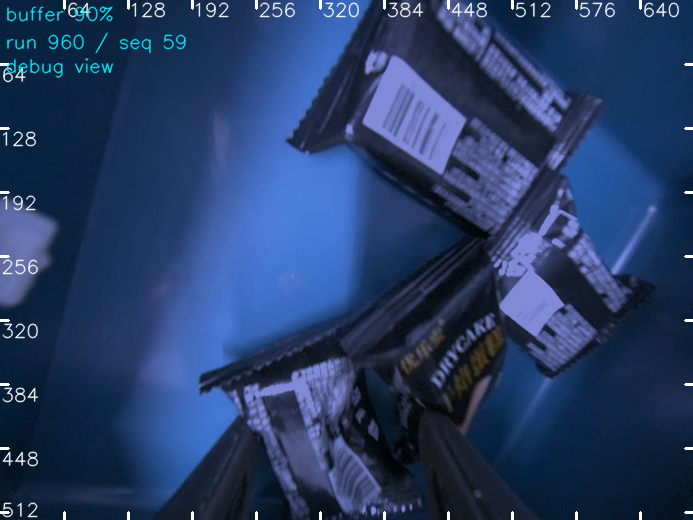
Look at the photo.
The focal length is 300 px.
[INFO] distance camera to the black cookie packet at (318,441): 3 in
